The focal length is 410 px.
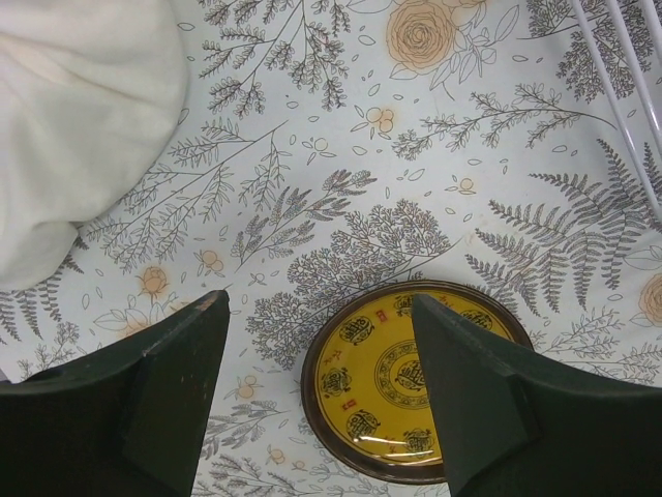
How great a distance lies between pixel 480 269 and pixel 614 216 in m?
0.089

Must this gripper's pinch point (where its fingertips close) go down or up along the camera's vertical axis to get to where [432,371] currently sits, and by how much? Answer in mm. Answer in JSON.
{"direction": "down", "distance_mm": 18}

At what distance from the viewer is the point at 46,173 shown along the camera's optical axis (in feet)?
0.753

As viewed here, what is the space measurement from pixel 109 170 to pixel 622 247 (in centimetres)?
32.9

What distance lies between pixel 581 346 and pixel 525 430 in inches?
10.30

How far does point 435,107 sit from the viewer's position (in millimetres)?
243

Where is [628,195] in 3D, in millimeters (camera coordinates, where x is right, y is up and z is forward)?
(191, 36, 251)

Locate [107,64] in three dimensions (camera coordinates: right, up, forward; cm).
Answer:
(-11.5, 10.0, 21.5)

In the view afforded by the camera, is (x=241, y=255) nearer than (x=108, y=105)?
No

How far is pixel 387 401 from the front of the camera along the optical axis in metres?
0.286

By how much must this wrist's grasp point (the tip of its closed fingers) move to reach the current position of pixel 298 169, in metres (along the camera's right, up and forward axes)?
(-0.014, 0.070, 0.108)

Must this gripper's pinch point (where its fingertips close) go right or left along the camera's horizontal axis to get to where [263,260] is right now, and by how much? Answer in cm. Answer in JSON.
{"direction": "left", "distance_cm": 3.9}

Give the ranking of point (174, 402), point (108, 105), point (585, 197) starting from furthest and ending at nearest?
point (585, 197)
point (108, 105)
point (174, 402)

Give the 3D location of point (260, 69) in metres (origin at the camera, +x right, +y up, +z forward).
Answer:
(-0.038, 0.109, 0.243)

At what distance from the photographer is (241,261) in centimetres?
27.7

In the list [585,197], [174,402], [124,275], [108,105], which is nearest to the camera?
[174,402]

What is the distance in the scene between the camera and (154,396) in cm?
8.6

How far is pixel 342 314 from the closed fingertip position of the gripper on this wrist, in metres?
0.110

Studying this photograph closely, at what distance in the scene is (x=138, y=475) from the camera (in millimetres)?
80

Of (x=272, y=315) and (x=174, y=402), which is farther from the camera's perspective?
(x=272, y=315)

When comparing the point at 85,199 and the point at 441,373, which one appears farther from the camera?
the point at 85,199

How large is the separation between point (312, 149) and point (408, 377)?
166mm

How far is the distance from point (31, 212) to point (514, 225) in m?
0.291

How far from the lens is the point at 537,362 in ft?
0.275

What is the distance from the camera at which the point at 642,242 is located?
0.848 ft

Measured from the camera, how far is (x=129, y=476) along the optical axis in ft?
0.251

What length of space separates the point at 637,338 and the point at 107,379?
33.0 centimetres
